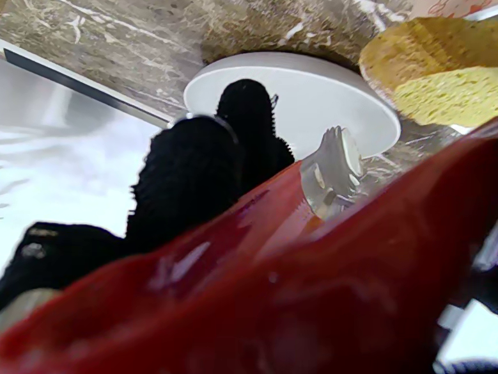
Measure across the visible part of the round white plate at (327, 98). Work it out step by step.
Physical size ≈ 22.7 cm
Opposite edges: (210, 64), (392, 145)
Size in pixels = √((392 - 210)² + (145 - 64)²) = 199 px
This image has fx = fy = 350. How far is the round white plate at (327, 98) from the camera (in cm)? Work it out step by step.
Distance from the camera = focal length × physical size / size in pixels = 350 × 22.7 / 199 = 39.9 cm
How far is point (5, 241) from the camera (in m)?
0.571
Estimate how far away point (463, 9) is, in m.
0.180
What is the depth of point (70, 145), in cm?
63.5
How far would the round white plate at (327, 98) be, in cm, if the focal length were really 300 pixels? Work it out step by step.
Distance from the camera = focal length × physical size / size in pixels = 300 × 22.7 / 199 = 34.2 cm
